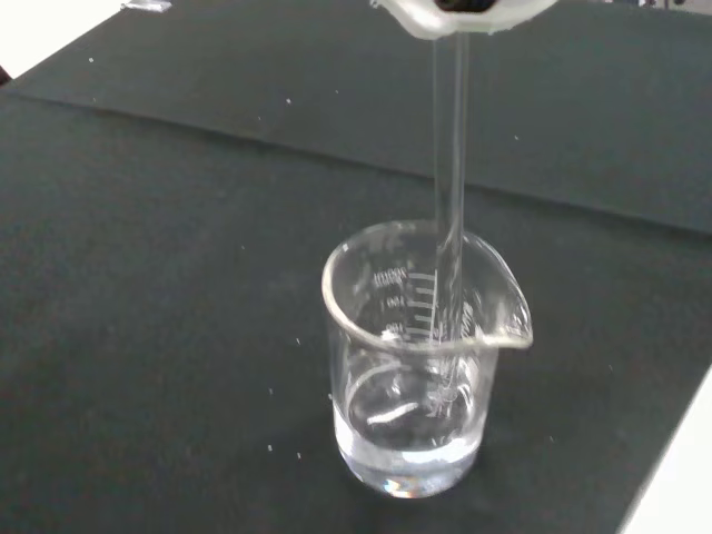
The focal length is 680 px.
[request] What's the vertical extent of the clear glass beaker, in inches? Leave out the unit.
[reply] 3.7
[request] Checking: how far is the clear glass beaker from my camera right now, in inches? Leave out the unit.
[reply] 10.5
